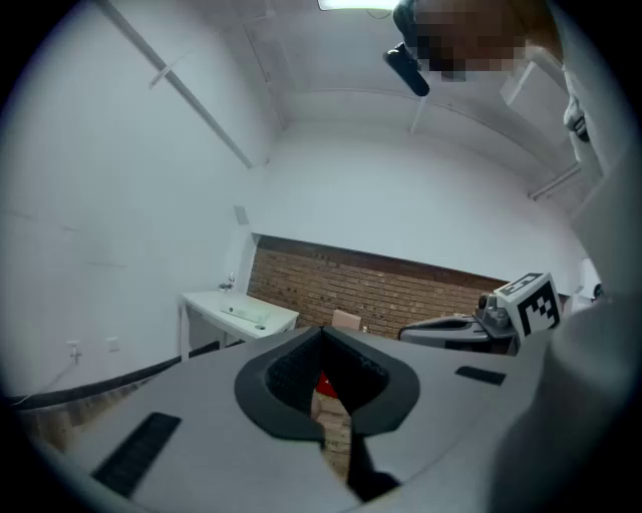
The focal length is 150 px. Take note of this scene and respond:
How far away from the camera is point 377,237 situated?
1370 millimetres

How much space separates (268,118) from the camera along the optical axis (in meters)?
1.453

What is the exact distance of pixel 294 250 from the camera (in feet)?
5.440

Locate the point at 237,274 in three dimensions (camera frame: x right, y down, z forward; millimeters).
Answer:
(-904, 204, 1508)

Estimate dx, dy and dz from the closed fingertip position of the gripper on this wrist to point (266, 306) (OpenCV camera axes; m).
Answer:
(-0.506, 0.412, 1.188)

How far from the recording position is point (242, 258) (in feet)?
5.088

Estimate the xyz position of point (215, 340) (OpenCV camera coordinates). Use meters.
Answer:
(-1.226, 0.989, 1.412)

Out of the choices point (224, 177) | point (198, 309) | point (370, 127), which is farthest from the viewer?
point (370, 127)

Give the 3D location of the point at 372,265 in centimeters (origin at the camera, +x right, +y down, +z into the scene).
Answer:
(52.8, 10.1, 150.1)

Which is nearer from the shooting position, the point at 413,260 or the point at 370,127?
the point at 413,260

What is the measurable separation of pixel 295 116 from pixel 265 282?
2309 mm

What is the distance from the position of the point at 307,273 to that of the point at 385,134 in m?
1.954

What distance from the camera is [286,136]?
1.755 meters

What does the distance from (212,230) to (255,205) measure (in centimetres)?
56.2

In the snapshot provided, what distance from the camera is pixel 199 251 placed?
3.727ft

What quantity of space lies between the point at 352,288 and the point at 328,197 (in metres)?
0.960

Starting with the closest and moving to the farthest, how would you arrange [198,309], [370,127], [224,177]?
[198,309]
[224,177]
[370,127]

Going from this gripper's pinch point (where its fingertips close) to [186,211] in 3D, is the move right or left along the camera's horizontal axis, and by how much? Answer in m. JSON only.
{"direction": "left", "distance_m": 1.076}

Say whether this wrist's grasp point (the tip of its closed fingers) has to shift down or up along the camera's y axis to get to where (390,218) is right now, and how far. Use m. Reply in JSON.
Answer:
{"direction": "up", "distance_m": 0.406}

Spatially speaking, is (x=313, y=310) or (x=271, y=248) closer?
(x=313, y=310)

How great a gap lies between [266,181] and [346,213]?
3.471 ft

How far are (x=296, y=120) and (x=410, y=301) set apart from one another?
2.781 meters

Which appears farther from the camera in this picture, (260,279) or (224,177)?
(260,279)

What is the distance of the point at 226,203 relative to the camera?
53.15 inches

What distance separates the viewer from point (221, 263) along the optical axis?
4.638 feet

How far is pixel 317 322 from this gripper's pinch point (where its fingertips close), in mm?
1534

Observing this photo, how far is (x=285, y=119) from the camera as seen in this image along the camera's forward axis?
174.1cm
